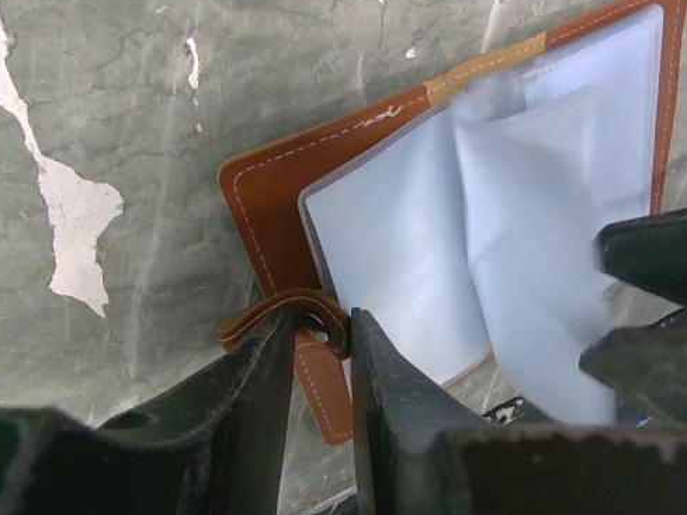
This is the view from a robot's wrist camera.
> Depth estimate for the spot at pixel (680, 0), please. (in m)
0.178 m
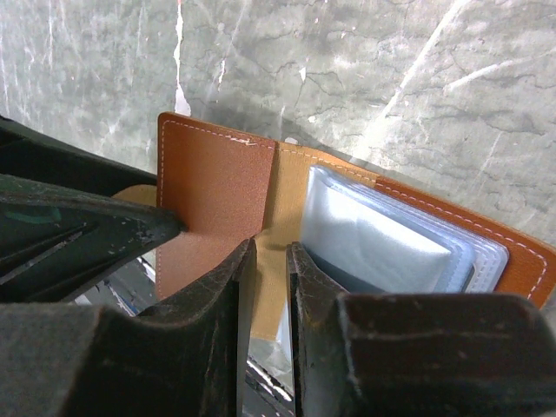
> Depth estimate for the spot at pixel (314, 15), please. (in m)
0.123 m
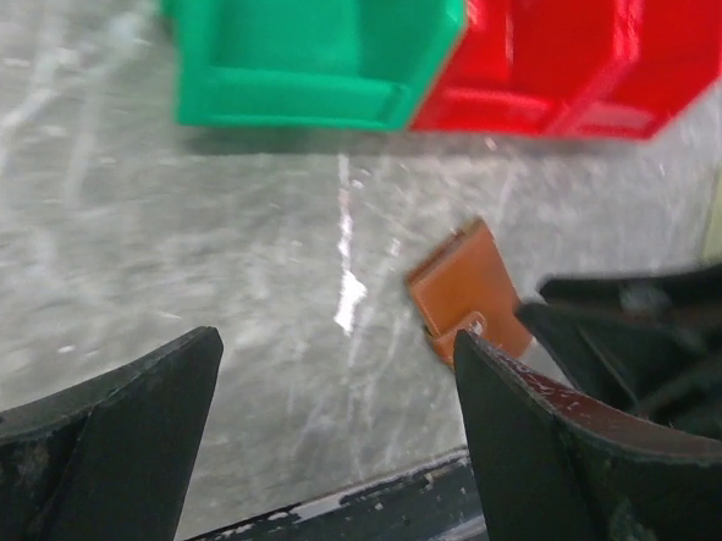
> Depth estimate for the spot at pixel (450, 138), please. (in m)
0.318 m
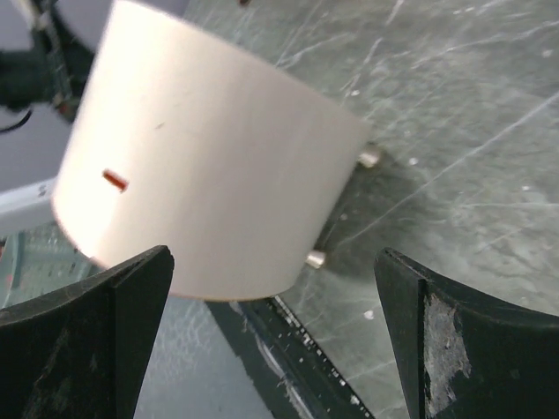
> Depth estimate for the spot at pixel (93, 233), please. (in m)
0.233 m
